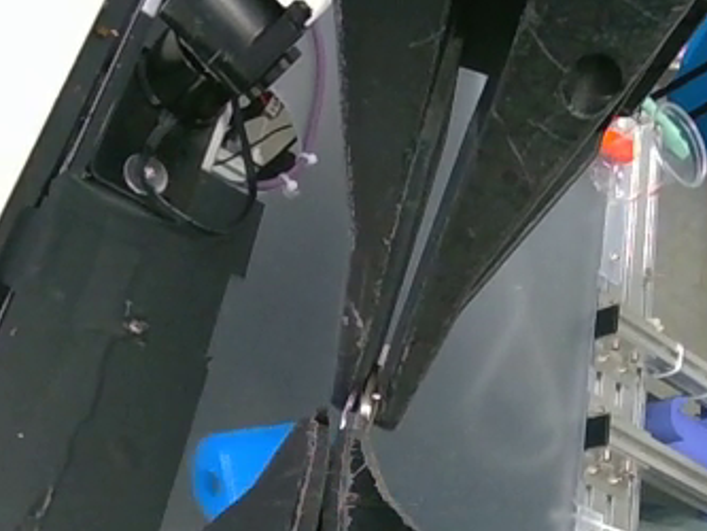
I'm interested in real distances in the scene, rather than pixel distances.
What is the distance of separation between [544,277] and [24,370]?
19.43 inches

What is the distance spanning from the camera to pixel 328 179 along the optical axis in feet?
2.21

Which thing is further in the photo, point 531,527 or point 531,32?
point 531,527

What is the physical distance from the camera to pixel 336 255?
0.66 m

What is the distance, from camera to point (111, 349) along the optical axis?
20.46 inches

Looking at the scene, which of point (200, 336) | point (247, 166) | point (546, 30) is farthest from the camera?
point (247, 166)

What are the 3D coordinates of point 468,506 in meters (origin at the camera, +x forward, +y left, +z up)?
(0.654, -0.092, -0.193)

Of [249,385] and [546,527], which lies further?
[546,527]

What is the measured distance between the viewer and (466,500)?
65.5cm

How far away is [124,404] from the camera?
1.682ft

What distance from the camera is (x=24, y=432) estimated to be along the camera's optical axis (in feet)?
1.55

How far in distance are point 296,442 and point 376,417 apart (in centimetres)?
3.3

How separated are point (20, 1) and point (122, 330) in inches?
8.92

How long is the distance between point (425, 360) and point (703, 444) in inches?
32.30

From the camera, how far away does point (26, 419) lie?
1.560ft

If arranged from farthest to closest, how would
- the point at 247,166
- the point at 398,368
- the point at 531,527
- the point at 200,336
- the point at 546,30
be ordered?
the point at 531,527, the point at 247,166, the point at 200,336, the point at 398,368, the point at 546,30

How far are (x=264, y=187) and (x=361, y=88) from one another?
0.51m

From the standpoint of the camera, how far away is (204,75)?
21.85 inches

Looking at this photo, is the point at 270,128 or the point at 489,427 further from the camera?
the point at 489,427

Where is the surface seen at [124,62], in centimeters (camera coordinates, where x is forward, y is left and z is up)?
(59.1, 15.8, 13.8)

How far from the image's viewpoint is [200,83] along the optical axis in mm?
567

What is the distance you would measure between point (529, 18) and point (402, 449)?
547mm

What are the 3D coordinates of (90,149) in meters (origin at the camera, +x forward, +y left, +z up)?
(0.554, 0.172, 0.074)
